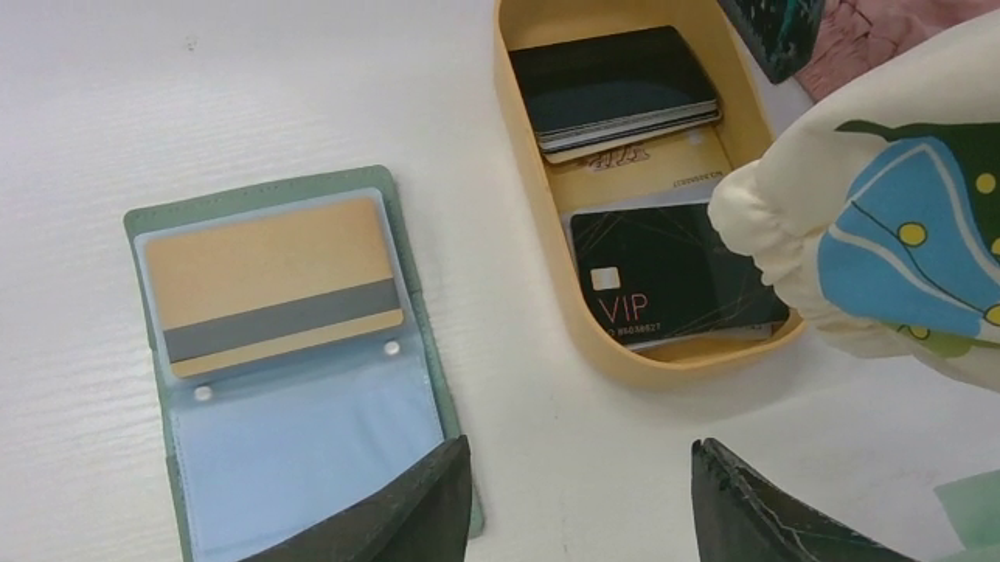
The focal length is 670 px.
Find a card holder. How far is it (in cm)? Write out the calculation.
Position in the image: (308, 410)
Edges: (160, 394), (432, 338)
Span in pixels = sqrt((432 - 160)^2 + (394 - 338)^2) = 278 px
Physical span: about 10.2 cm
Depth = focal length * physical span / span in pixels = 670 * 10.2 / 278 = 24.6 cm
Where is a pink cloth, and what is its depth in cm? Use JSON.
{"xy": [871, 30], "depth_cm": 31.2}
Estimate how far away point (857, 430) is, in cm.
29.3
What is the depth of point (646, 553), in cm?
26.4
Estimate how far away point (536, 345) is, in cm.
28.0
